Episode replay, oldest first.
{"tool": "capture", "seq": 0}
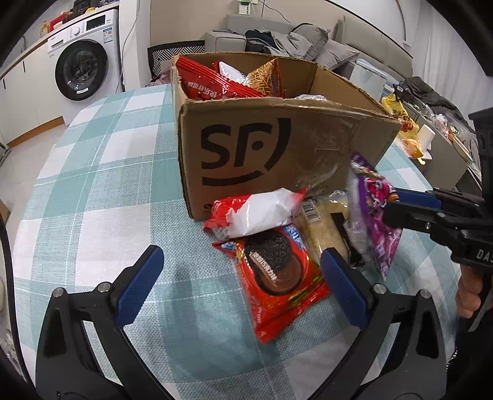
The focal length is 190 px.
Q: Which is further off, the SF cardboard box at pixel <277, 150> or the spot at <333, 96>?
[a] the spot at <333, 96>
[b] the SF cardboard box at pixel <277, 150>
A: a
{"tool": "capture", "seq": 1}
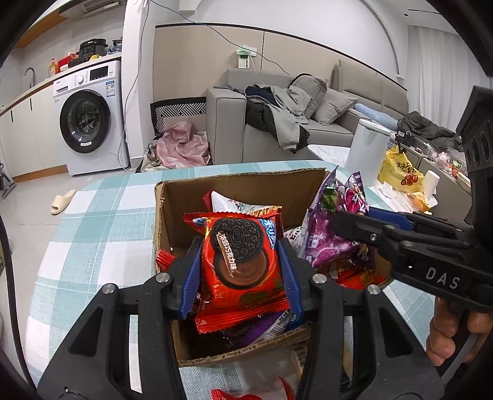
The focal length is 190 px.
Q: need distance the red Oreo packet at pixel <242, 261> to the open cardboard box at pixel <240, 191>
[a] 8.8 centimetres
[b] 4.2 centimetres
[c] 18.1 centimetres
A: c
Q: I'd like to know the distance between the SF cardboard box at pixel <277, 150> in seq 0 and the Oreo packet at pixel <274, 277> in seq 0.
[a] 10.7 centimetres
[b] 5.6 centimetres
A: a
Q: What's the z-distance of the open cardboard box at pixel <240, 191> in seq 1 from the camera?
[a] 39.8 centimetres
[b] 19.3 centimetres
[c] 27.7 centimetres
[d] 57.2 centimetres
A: c
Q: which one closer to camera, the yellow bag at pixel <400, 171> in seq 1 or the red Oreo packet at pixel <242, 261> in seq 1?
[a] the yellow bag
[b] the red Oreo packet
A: b
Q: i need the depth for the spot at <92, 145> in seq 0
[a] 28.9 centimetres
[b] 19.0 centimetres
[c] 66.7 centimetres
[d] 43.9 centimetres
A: a
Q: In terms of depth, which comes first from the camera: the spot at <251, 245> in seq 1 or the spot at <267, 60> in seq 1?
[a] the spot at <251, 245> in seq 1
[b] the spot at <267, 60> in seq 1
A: a
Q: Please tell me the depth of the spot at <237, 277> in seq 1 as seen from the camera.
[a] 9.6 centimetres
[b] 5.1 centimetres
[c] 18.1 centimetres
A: a
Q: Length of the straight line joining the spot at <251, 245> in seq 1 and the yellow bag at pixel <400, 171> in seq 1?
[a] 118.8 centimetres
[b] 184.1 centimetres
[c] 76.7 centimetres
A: a
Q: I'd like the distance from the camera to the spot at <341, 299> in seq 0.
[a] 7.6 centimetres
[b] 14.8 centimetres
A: a
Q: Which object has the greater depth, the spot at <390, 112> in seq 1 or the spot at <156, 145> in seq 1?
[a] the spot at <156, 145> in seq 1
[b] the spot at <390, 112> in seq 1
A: b
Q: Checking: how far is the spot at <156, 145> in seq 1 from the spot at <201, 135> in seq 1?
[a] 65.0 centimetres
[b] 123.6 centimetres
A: a
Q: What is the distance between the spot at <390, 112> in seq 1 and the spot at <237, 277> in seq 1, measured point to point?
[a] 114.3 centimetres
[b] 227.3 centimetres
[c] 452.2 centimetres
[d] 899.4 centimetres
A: c
